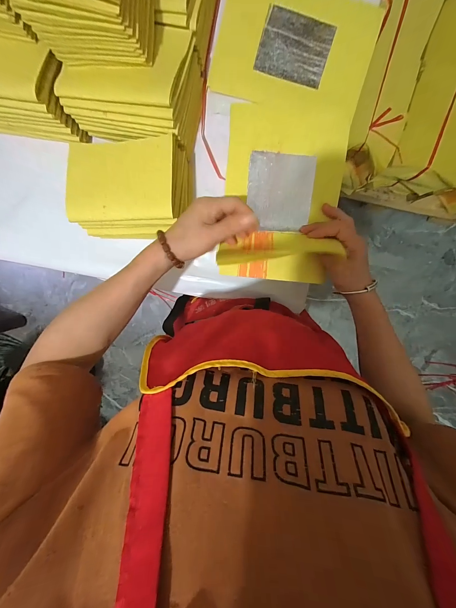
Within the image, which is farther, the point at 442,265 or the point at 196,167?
the point at 442,265

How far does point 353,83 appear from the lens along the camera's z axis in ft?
1.25

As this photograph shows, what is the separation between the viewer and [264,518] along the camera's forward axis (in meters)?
0.13

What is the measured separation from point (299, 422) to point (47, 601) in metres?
0.16

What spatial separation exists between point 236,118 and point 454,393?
185.7 centimetres

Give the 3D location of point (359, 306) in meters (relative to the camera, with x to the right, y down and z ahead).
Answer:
(0.182, 0.004, 0.346)

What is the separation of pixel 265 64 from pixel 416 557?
56.1cm

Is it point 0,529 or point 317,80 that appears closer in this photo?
point 0,529

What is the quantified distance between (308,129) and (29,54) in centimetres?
45.3

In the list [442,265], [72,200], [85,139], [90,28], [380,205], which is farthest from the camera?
[442,265]

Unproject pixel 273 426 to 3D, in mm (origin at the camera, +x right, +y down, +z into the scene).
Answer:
(32, 86, 174)

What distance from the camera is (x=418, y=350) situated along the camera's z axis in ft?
4.62

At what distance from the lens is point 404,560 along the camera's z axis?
131mm

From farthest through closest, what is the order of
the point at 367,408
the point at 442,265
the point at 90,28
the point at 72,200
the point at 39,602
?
the point at 442,265, the point at 72,200, the point at 90,28, the point at 367,408, the point at 39,602

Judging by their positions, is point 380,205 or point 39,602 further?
point 380,205

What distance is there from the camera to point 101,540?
138 mm

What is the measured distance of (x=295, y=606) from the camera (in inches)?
4.35

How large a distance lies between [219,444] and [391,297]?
1479mm

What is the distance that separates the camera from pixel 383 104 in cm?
77.9

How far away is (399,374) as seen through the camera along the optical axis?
32.9 cm

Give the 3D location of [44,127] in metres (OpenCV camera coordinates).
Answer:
(-0.270, -0.259, 0.366)

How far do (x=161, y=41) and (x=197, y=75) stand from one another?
6.0 centimetres

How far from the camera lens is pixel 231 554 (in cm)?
12.4
